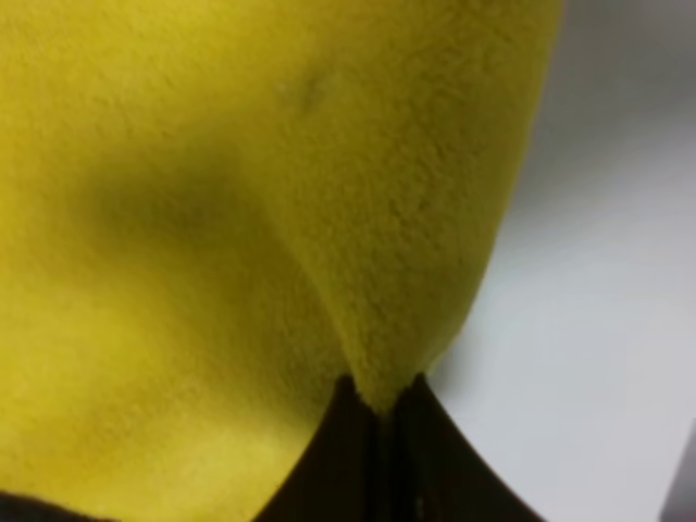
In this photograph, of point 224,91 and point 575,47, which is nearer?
point 224,91

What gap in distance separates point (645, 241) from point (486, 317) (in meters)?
0.048

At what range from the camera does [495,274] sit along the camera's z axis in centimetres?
17.9

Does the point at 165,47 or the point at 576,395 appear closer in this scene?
the point at 165,47

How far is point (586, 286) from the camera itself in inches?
7.19

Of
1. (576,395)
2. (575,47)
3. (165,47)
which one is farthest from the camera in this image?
(576,395)

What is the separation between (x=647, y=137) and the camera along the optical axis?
6.85 inches

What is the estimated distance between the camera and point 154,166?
5.80 inches

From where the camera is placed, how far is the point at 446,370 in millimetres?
184

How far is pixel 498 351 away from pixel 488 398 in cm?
1.4

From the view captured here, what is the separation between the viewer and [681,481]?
204mm

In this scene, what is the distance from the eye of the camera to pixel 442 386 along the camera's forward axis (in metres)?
0.185

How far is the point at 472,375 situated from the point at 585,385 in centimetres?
3.4

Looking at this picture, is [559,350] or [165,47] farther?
[559,350]

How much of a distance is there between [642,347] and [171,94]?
0.144 m

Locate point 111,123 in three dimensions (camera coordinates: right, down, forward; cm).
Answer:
(-5.1, -2.9, 14.5)

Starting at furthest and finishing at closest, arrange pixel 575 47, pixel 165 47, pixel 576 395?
pixel 576 395 > pixel 575 47 > pixel 165 47

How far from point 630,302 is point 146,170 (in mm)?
133

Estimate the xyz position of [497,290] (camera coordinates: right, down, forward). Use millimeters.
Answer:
(41, 9, 180)

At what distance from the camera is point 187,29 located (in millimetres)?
138

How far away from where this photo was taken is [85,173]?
14.9 cm

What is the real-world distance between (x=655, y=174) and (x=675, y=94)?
21mm

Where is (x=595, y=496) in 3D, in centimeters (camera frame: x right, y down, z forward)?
(7.5, 7.2, 20.1)
